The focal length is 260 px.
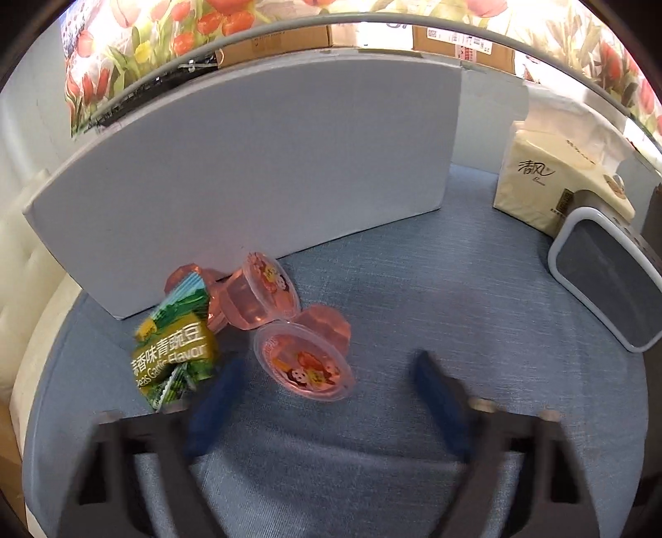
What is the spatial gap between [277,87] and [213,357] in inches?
4.97

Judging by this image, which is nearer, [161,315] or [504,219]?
[161,315]

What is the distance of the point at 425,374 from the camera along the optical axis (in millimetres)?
94

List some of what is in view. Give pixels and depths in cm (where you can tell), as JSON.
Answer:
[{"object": "white cardboard box", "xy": [257, 166], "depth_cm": 11.6}, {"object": "green pea snack packet", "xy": [175, 357], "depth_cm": 9.6}, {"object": "tissue pack", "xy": [550, 181]}, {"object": "grey-rimmed container", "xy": [608, 285]}, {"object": "blue cloth-covered table", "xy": [414, 289], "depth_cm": 14.8}]

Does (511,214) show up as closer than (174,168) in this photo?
No

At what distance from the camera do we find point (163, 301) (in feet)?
0.403

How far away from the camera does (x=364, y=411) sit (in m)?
0.109

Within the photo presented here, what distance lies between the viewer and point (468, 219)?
0.597 feet

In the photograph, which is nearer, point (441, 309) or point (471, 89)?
point (441, 309)

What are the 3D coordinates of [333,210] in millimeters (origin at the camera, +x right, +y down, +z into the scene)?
(5, -48, 157)

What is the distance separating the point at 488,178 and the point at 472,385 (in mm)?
229

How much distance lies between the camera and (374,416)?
0.351 feet

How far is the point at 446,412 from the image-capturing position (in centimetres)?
7.4

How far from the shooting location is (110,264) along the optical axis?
0.381 ft

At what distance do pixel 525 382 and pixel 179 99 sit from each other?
0.730ft

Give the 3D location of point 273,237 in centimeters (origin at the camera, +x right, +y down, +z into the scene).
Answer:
(-3.3, -3.1, 15.6)

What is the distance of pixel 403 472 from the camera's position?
3.49 inches
